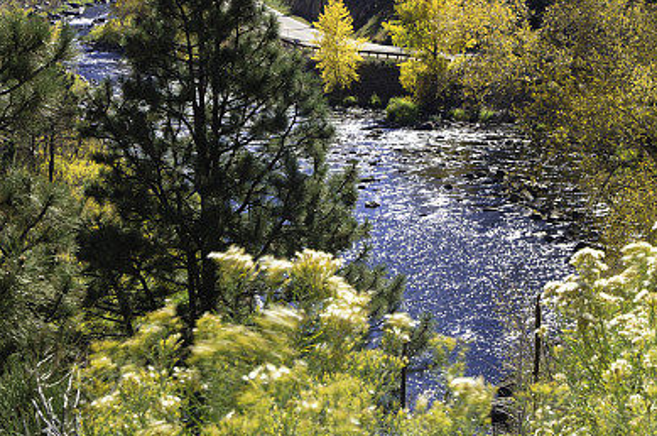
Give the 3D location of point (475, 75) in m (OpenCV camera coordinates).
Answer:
(4.55, -4.42, 21.04)

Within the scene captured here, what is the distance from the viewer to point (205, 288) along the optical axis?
12340 mm

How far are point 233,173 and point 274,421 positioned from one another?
1015 centimetres

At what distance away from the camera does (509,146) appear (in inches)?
1549

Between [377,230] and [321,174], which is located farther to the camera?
[377,230]

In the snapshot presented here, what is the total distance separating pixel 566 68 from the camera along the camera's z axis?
19155 millimetres

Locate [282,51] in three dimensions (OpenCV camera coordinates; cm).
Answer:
(-87, -323, 1334)

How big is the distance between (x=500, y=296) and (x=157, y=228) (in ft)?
44.0

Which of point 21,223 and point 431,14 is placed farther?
point 431,14

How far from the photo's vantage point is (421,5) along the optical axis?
161 feet

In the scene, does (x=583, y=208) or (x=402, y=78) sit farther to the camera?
(x=402, y=78)

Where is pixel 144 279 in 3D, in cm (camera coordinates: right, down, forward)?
(-322, 104, 1274)

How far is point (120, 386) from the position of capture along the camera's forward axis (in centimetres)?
397

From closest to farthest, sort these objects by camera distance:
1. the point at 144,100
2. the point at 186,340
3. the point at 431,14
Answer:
the point at 186,340, the point at 144,100, the point at 431,14

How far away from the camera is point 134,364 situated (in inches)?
176

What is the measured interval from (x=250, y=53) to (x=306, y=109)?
4.81 ft

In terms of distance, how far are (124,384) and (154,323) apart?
83 centimetres

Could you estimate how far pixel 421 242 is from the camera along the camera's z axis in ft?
90.0

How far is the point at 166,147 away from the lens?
12.7m

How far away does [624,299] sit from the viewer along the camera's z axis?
491cm

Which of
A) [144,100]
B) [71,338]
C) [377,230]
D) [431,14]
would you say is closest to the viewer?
[71,338]

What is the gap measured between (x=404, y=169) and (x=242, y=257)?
32554 millimetres

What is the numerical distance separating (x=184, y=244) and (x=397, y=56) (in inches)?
1830
